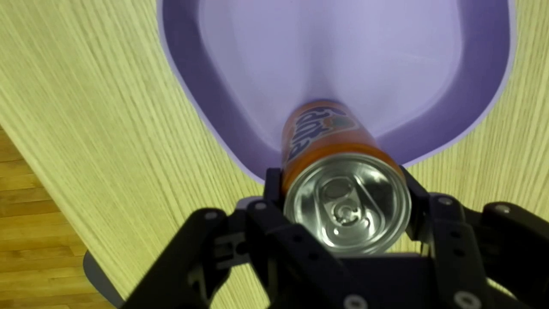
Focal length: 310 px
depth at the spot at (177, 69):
189 mm.
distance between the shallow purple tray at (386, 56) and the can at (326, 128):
82 mm.
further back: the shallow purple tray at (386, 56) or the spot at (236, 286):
The spot at (236, 286).
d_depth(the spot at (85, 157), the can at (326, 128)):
94 mm.
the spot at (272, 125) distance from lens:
230 mm.
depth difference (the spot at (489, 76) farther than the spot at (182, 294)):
111 mm.
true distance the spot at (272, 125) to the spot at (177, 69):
76 mm.
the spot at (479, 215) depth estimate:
125 mm.
